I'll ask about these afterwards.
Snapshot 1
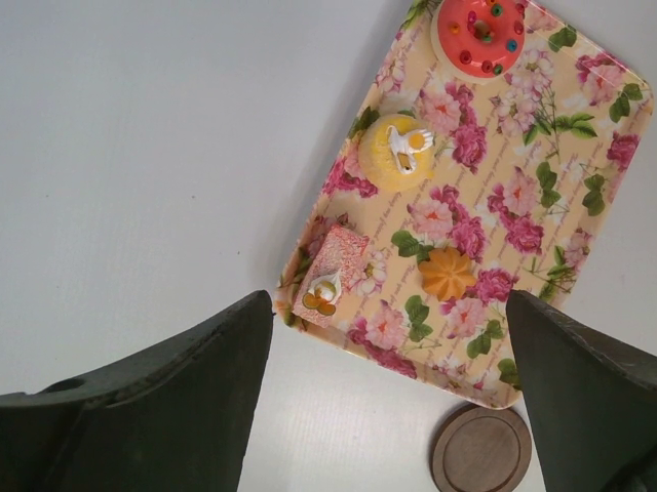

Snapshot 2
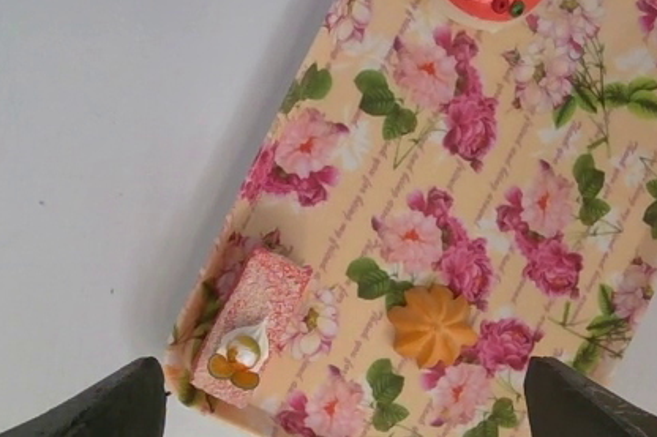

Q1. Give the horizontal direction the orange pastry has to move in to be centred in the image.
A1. left

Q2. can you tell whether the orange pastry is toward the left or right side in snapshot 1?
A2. right

